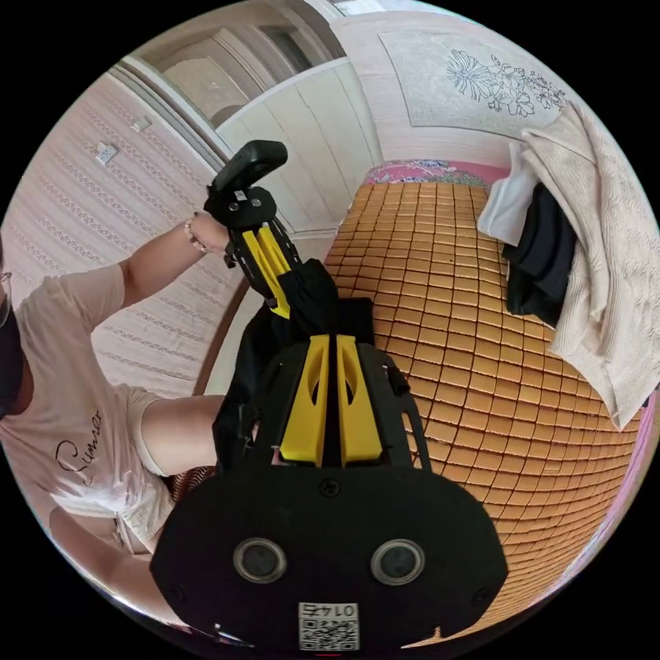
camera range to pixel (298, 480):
4.6 cm
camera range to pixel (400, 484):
4.4 cm
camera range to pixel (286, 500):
4.1 cm
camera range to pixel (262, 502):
4.0 cm
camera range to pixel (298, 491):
4.3 cm
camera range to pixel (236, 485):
4.3 cm
